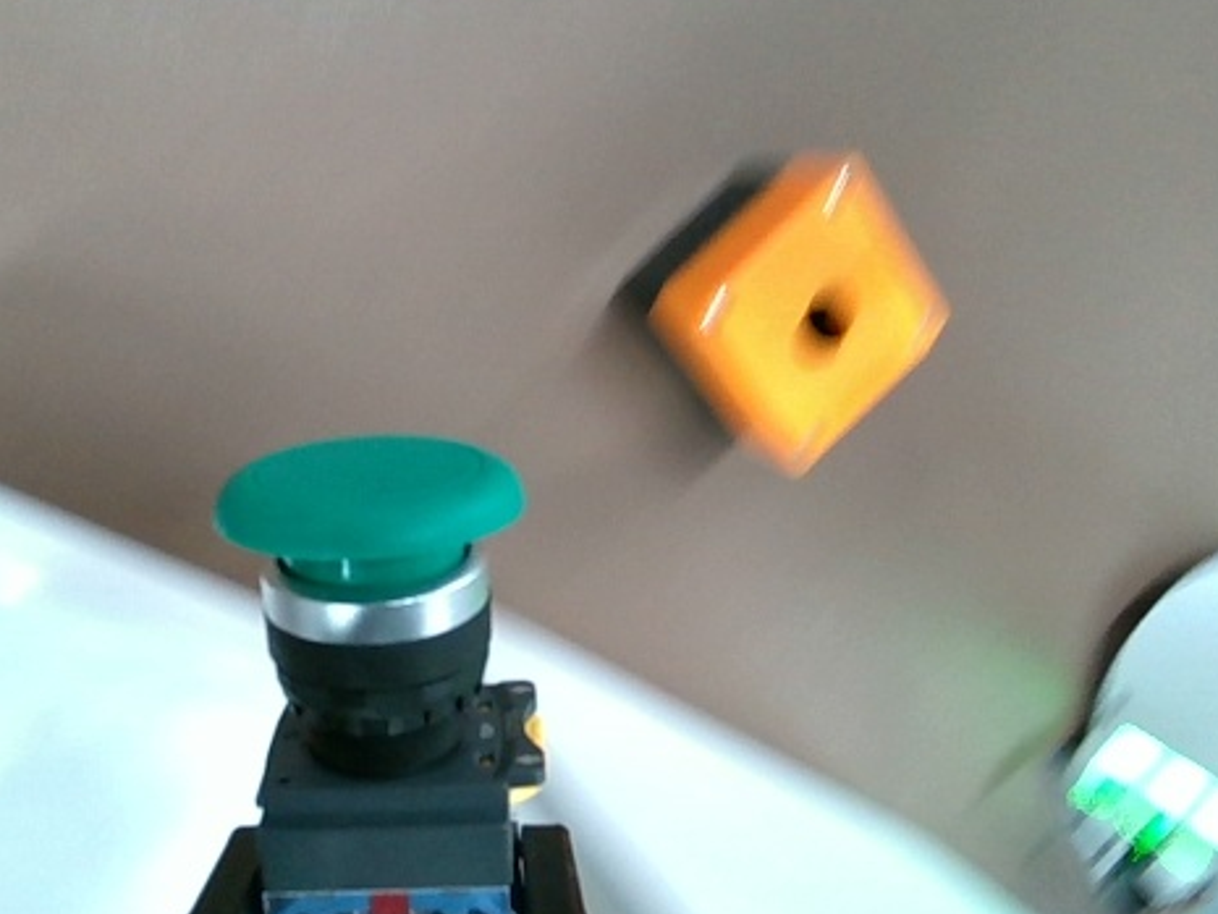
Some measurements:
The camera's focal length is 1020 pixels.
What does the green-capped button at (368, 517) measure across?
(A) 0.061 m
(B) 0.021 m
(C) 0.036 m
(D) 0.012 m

C

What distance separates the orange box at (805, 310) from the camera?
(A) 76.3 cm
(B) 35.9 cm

B

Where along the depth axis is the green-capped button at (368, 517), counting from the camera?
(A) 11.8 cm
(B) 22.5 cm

A

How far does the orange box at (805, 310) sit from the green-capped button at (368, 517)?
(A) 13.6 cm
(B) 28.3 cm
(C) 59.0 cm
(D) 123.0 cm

B

